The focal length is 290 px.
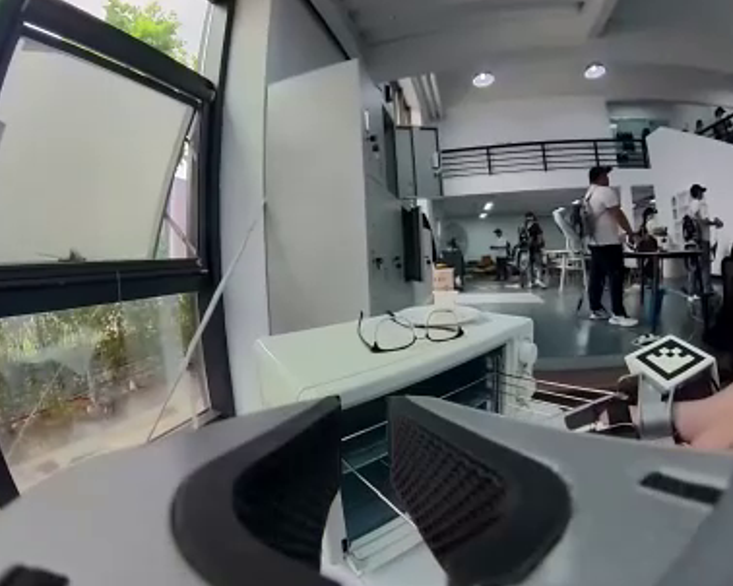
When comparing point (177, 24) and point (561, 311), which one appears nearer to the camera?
point (177, 24)

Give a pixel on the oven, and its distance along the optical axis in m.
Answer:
(415,371), 0.343 m

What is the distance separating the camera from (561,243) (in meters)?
4.96

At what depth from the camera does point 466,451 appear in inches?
2.67

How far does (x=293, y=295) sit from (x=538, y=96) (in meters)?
6.78

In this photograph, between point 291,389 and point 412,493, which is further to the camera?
point 291,389

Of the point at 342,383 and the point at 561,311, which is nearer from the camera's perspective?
the point at 342,383

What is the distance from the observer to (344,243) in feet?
3.22

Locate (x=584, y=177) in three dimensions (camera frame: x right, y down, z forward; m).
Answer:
(4.581, -2.287, 4.976)

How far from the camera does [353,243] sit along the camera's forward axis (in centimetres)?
97.1

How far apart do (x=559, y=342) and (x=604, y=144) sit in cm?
529.0

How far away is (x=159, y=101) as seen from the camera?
2.926 ft

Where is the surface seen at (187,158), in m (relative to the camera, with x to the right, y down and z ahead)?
(-0.809, -0.588, 1.096)

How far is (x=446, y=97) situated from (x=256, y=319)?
21.610 ft

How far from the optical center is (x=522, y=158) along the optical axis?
534.7 cm

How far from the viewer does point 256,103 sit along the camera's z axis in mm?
1020

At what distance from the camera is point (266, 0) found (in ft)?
3.10

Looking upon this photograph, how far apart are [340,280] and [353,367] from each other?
2.240 feet
